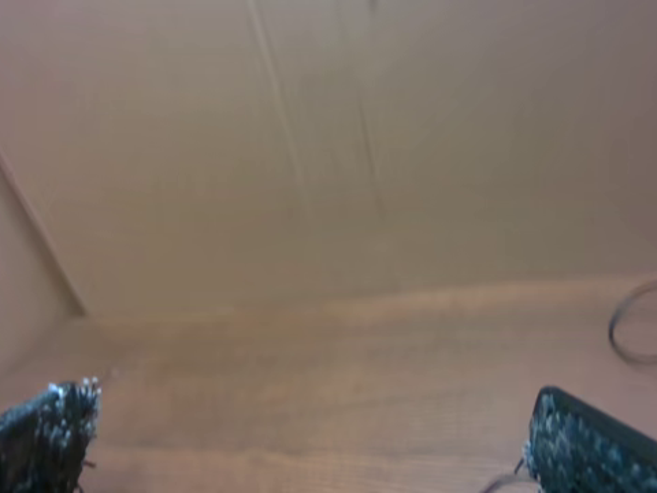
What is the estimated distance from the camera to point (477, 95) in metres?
0.696

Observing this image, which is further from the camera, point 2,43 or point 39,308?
point 39,308

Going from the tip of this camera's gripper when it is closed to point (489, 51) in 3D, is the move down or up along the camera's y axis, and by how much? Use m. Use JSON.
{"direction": "up", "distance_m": 0.325}

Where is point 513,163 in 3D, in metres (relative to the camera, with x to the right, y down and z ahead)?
(0.304, -0.136, 0.734)

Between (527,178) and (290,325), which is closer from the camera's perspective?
(527,178)

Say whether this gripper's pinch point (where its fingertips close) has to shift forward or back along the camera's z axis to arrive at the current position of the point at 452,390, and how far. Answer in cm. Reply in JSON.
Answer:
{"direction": "forward", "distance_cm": 55.8}

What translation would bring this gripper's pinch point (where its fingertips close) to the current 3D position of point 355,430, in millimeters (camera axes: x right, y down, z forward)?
(40, 228, 539)

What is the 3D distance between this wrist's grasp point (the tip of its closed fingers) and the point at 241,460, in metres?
0.619

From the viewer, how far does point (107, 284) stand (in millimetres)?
1089

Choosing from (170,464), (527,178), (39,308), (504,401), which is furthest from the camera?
(39,308)

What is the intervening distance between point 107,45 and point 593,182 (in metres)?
0.876

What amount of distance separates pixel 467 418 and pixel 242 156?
0.583 m

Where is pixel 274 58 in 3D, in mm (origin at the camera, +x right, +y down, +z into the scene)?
(-91, -316, 738)

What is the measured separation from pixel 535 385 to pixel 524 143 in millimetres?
371

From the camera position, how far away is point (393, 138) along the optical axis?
2.490 ft

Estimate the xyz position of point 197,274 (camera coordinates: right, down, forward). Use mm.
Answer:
(-298, 64, 1006)

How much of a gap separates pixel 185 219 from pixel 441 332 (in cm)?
56.6

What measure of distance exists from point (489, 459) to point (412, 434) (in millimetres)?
101

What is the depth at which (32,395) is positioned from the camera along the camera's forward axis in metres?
0.902

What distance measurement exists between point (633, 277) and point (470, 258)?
0.878 ft

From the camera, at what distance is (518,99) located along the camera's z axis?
0.686 meters

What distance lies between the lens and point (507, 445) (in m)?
0.558

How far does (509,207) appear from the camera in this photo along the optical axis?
0.771 m

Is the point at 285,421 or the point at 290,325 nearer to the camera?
the point at 285,421

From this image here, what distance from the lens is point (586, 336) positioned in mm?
680

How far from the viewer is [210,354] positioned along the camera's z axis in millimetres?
874

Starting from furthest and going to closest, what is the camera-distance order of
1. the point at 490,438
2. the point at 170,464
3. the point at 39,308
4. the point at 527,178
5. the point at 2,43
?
the point at 39,308, the point at 2,43, the point at 527,178, the point at 170,464, the point at 490,438
